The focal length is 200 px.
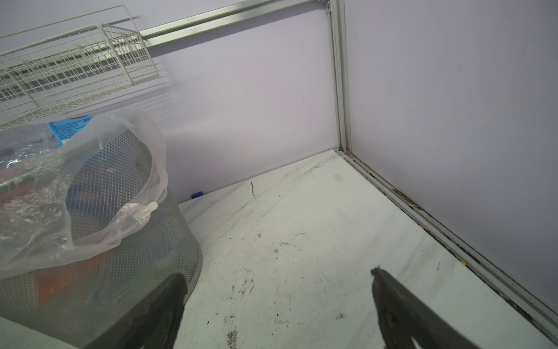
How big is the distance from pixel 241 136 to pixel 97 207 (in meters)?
0.409

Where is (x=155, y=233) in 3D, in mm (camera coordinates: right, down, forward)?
(-178, 89, 289)

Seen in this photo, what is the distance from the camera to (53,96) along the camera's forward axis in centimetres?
43.5

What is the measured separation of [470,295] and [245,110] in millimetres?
548

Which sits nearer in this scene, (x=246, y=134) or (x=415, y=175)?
(x=415, y=175)

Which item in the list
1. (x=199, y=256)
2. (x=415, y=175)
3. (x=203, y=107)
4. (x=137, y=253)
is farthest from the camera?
(x=203, y=107)

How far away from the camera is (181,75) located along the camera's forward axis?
0.481m

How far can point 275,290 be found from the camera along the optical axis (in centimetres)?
31.9

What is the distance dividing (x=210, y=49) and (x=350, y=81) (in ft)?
1.223

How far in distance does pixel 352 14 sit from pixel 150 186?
533mm

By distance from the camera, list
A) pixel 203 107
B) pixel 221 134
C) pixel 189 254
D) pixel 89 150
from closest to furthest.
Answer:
pixel 89 150 → pixel 189 254 → pixel 203 107 → pixel 221 134

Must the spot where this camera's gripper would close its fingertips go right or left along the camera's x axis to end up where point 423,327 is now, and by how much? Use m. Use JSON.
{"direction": "right", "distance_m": 0.047}

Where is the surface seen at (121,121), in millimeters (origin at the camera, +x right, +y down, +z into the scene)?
(-171, -49, 218)

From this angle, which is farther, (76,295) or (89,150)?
(76,295)

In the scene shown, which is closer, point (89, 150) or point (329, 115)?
point (89, 150)

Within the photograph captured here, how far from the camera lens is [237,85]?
1.710 ft

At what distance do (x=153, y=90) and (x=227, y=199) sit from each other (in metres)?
0.318

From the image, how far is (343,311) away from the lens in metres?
0.274

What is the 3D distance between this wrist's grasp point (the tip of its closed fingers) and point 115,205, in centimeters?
22.7

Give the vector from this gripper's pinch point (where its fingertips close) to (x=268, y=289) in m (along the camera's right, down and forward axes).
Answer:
(-0.010, 0.136, 0.229)

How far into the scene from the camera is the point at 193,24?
1.414ft

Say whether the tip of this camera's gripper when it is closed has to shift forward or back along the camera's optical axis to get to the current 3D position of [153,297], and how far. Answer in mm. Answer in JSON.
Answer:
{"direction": "back", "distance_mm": 18}

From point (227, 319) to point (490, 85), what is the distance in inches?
18.77

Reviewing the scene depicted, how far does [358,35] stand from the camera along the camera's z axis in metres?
0.455

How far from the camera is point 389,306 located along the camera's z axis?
7.9 cm

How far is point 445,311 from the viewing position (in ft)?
0.811

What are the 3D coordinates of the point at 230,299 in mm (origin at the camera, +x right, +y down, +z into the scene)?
(-76, 203, 326)
